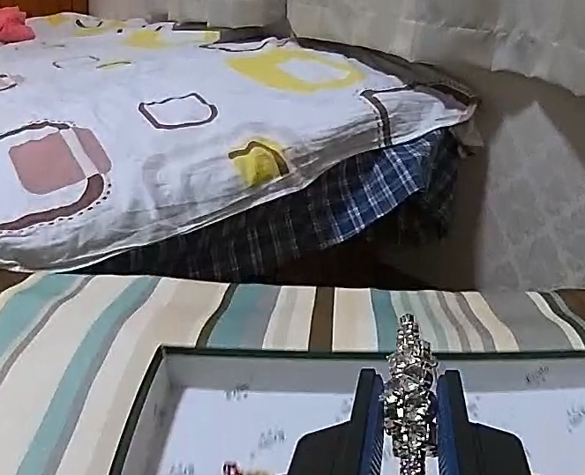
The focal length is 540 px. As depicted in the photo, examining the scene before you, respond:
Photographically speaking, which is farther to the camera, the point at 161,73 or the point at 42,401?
the point at 161,73

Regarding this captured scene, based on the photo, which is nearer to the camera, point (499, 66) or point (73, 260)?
point (73, 260)

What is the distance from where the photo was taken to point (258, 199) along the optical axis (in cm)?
74.3

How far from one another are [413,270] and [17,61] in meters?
1.18

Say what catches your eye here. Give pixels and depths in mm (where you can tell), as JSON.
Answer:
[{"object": "silver chain bracelet", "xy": [411, 400]}, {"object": "shallow white-lined tray", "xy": [199, 426], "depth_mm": 324}]

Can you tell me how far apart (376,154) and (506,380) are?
0.57 metres

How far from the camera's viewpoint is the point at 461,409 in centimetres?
9.9

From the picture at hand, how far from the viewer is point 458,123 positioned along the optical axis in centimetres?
92.7

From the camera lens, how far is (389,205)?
0.83m

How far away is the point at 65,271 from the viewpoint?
580mm

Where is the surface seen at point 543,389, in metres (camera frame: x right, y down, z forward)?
(0.169, 0.106, 0.336)

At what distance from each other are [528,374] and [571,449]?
0.202 ft

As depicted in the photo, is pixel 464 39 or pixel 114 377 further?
pixel 464 39

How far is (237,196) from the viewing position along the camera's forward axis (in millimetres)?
722

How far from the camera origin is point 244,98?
86.2 centimetres

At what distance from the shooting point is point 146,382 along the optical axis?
0.32m

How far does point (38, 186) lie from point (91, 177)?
0.07m

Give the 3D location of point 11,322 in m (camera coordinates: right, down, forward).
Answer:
(-0.245, 0.068, 0.422)
